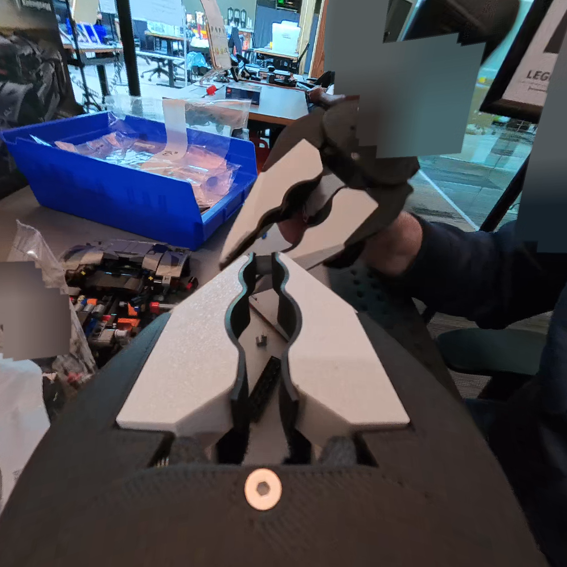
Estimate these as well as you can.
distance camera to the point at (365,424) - 2.5 inches
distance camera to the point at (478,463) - 2.3 inches
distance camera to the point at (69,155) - 13.5 inches
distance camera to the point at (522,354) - 18.6 inches
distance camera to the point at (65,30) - 96.3 inches
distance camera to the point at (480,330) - 19.7 inches
